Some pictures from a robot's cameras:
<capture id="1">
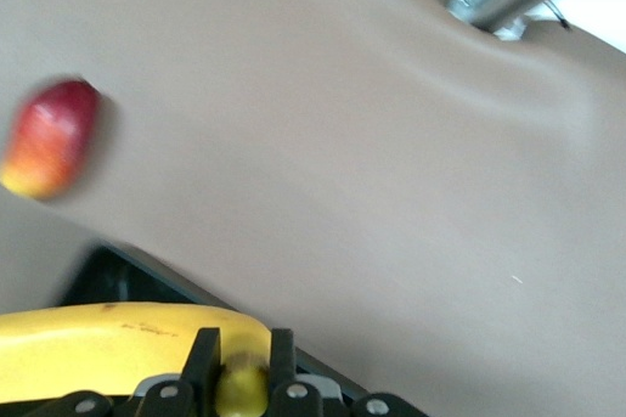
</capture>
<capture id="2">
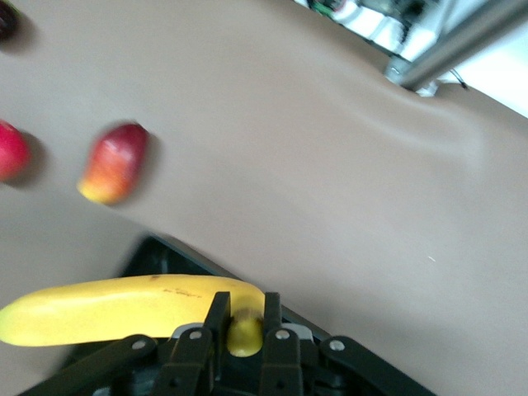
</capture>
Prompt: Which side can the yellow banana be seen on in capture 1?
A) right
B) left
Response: B) left

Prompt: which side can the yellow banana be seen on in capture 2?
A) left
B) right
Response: A) left

